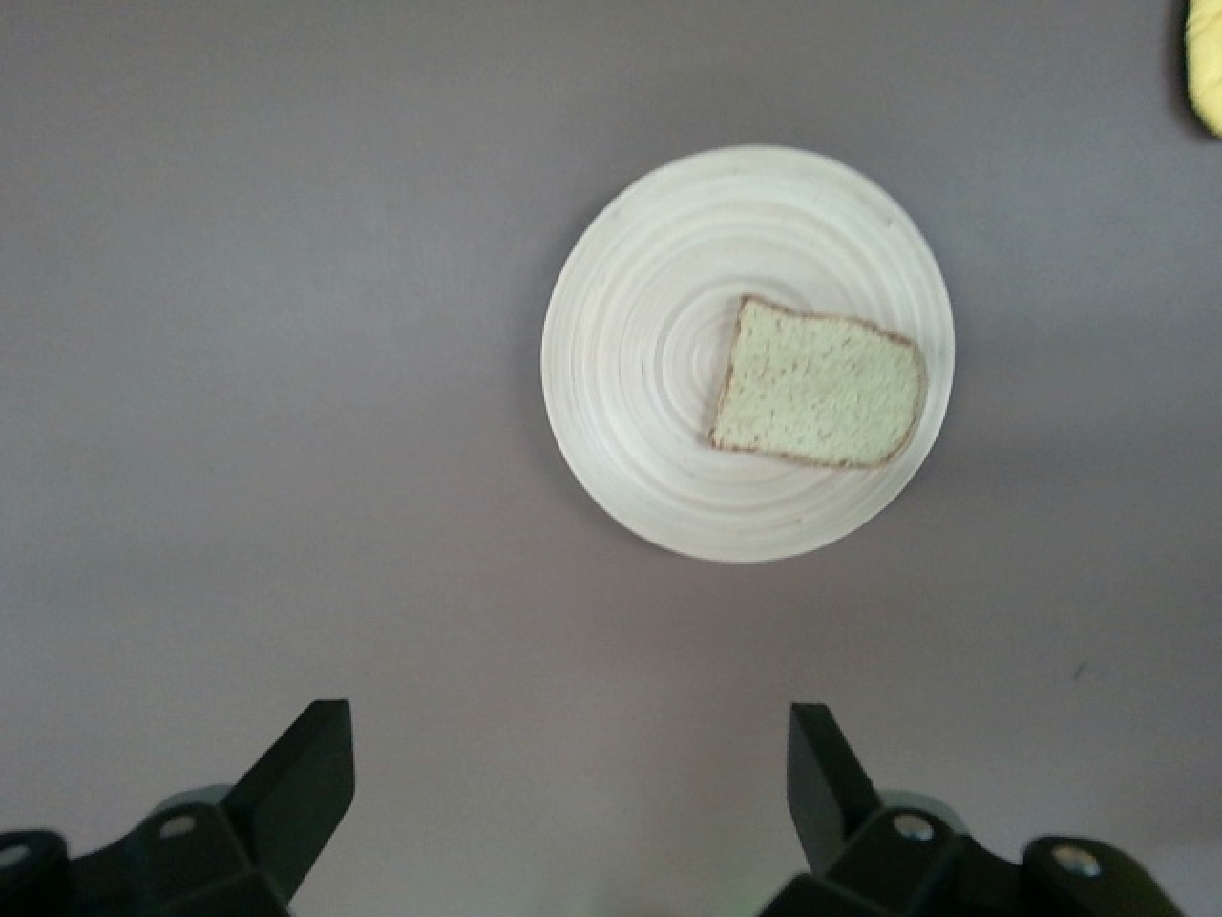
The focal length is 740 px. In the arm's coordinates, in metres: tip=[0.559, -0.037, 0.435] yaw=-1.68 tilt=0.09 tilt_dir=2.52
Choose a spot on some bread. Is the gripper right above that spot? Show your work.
Bread: pixel (825, 390)
Going straight down, the gripper lands at: (628, 455)
Gap right in the image ≈ 0.147 m
Gap up in the image ≈ 0.049 m
Image right, in the arm's axes = (cos(yaw), sin(yaw)) = (cos(-1.68), sin(-1.68)) = (-0.109, -0.994)
Image up, in the arm's axes = (-sin(yaw), cos(yaw)) = (0.994, -0.109)
Move = gap right × image right + gap up × image up = 0.147 × (-0.109, -0.994) + 0.049 × (0.994, -0.109) = (0.033, -0.151) m
Goal = tip + move = (0.559, -0.037) + (0.033, -0.151) = (0.592, -0.188) m
Distance to move = √(0.033² + (-0.151)²) = 0.155 m
Lined up (within 0.02 m)? 0.155 ≥ 0.02, so no
